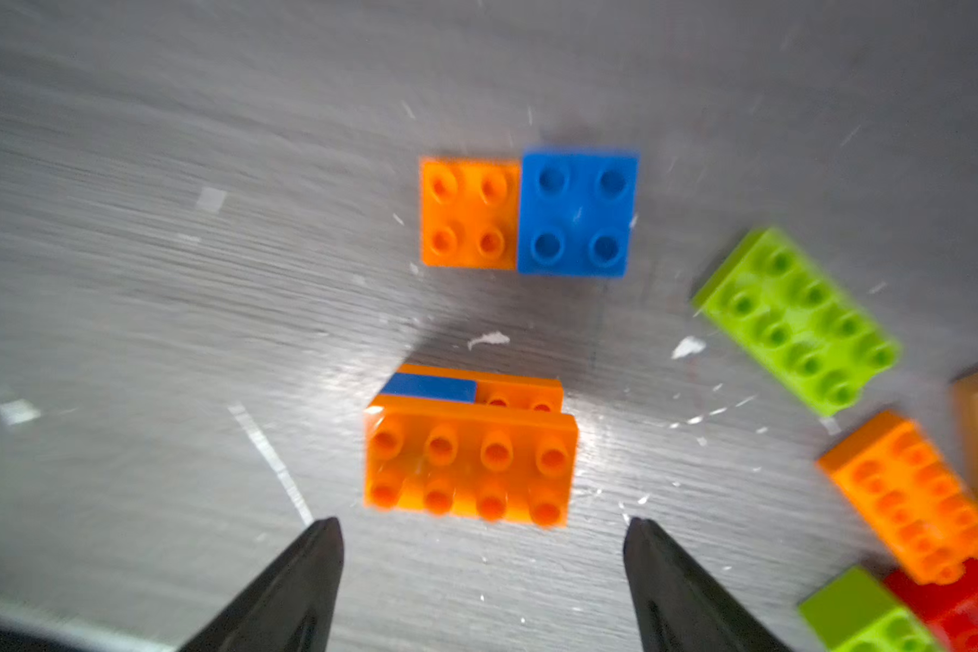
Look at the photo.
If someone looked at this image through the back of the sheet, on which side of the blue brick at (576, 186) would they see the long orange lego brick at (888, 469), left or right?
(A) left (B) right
A

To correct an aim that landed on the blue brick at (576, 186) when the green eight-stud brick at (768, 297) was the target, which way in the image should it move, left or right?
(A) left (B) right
B

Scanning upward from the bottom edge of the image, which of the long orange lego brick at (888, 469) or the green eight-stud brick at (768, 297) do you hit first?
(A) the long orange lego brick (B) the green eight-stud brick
A

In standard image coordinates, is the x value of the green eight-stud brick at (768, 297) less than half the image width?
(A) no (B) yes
A

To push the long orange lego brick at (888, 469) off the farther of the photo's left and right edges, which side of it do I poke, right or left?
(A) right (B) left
A

